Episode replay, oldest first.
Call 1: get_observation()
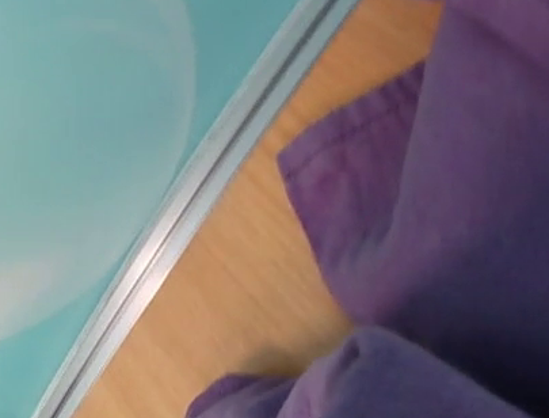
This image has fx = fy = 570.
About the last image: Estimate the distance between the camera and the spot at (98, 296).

36.1 cm

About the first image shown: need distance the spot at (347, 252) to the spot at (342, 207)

1.8 cm

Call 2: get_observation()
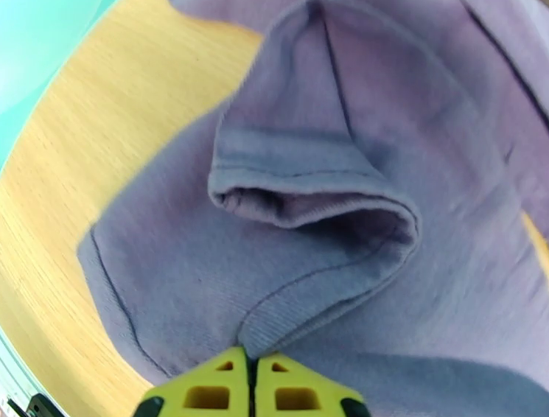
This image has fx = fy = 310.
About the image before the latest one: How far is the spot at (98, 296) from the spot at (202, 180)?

11.1 cm

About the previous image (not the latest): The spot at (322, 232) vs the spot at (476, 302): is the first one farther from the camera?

yes

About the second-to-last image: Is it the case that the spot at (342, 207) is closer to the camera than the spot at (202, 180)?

yes

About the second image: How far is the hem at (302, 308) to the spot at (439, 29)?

15.4 cm

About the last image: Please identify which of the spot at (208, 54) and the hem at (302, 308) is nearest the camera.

the hem at (302, 308)

